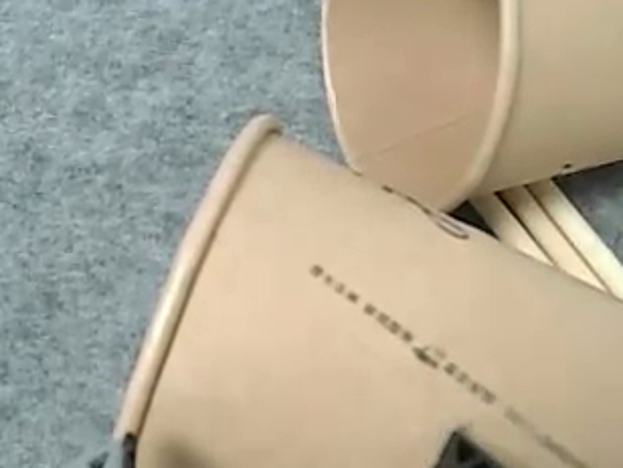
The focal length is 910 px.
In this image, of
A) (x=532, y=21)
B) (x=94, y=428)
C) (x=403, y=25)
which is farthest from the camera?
(x=403, y=25)

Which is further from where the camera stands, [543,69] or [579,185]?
[579,185]

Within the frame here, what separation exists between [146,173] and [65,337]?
47 mm

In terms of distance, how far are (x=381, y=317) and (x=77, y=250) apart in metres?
0.099

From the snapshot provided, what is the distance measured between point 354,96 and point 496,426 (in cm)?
10.8

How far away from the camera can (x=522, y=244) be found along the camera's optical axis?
20.3cm

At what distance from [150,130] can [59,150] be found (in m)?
0.023

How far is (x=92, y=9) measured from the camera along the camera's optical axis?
0.247 meters

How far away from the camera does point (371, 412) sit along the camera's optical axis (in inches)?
4.88

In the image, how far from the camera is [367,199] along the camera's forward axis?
0.136 m

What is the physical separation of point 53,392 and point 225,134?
0.077m

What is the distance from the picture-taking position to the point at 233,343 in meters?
0.124

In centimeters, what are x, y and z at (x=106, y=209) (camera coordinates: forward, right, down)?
(21.0, -4.8, -0.6)

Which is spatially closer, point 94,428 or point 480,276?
point 480,276

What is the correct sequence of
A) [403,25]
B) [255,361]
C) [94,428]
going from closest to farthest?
[255,361], [94,428], [403,25]

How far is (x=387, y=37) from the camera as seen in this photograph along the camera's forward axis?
0.214m

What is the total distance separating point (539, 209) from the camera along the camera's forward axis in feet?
0.678

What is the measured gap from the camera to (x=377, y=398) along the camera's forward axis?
0.124 meters

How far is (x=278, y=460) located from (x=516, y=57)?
0.260ft

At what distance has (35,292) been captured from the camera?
19.6cm

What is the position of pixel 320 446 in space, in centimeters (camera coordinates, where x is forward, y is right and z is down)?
(12.4, 0.1, 2.9)

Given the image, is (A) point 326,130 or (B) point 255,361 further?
(A) point 326,130

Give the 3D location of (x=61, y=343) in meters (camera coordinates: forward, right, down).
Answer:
(0.190, -0.053, 0.023)
